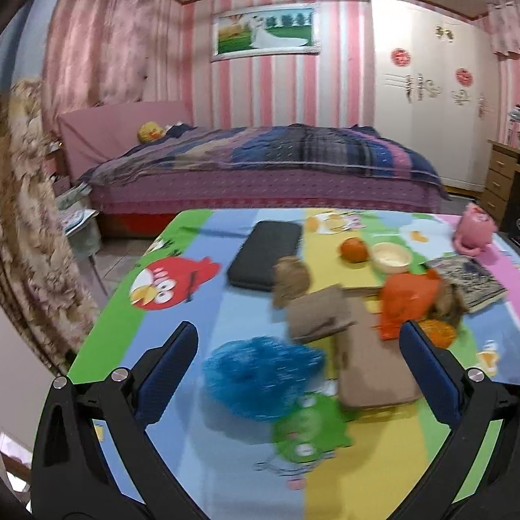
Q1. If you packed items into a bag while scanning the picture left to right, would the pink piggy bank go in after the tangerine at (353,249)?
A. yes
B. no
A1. A

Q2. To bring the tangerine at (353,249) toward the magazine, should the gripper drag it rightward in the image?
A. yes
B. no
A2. A

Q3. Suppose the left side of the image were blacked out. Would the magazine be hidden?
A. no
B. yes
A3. A

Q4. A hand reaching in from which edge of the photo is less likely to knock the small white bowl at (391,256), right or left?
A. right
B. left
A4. B

